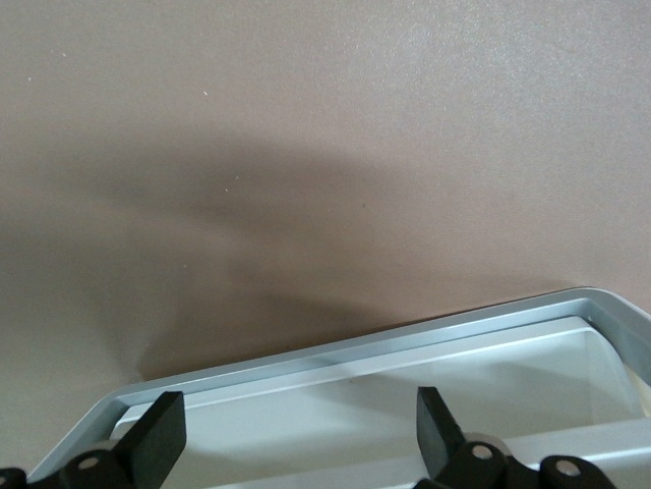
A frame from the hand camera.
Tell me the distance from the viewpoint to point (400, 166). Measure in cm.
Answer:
Point (400, 166) is at a depth of 18.7 cm.
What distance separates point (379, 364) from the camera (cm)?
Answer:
Looking through the camera, point (379, 364) is about 20.4 cm away.
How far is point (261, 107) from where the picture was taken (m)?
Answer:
Point (261, 107) has a depth from the camera of 0.182 m.
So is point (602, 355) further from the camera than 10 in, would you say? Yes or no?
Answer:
No
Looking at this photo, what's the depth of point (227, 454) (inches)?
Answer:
The depth of point (227, 454) is 8.1 in.
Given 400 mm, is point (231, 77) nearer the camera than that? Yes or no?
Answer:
Yes
